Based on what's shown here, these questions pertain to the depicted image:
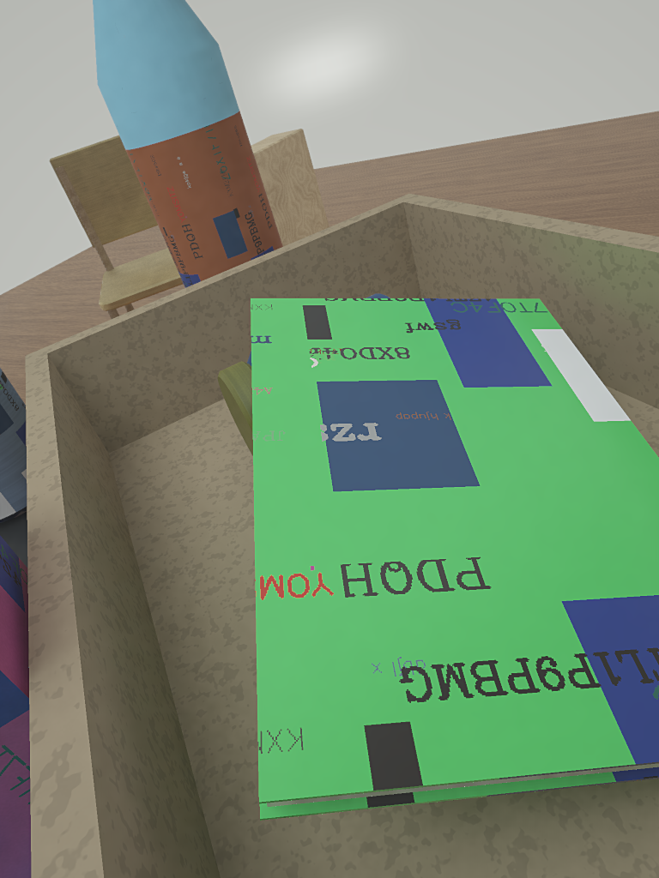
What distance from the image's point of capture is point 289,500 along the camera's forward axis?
0.170m

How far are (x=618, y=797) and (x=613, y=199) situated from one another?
9.812ft

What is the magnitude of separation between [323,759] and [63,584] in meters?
0.088

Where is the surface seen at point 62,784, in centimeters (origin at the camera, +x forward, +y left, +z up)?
(11.4, 5.2, -6.7)

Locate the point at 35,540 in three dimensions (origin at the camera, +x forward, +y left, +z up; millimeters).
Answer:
(183, 92, -32)

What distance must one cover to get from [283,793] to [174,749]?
7.9 centimetres

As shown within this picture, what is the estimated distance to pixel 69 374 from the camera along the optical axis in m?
0.335

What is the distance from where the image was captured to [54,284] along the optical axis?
422.9cm

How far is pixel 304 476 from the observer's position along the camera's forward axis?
17.7 centimetres

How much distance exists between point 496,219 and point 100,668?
0.272 m

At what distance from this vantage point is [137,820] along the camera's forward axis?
124 millimetres

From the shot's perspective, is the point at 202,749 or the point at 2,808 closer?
the point at 2,808

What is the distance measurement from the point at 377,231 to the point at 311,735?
1.062 feet

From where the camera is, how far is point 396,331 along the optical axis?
24.3 centimetres

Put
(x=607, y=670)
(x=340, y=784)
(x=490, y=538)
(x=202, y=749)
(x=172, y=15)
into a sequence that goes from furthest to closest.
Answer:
(x=172, y=15) → (x=202, y=749) → (x=490, y=538) → (x=607, y=670) → (x=340, y=784)

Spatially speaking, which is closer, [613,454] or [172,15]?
[613,454]

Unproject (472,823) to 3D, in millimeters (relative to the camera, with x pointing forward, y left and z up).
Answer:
(153, -37, -101)

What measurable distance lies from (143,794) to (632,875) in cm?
11.5

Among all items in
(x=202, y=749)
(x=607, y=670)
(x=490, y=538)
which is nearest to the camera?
(x=607, y=670)

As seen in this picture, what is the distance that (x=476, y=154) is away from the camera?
3944 mm

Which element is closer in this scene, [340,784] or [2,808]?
[340,784]

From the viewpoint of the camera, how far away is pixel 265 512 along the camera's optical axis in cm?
16.6

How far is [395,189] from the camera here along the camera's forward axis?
3781 millimetres
